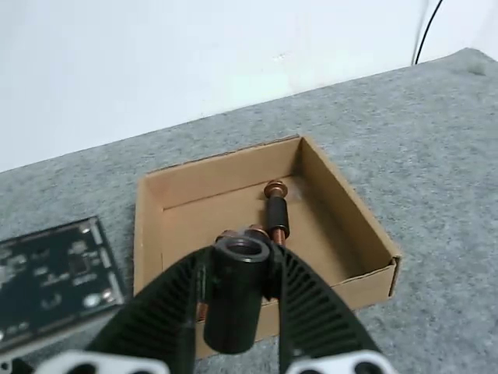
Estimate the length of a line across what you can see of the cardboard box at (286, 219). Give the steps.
Physical size: about 17.1 cm
Opposite edges: (136, 208), (380, 226)
Size in the image = sqrt((380 - 136)^2 + (226 - 208)^2) = 245 px
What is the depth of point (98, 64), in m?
0.386
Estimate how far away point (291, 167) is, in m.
0.326
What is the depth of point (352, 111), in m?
0.416
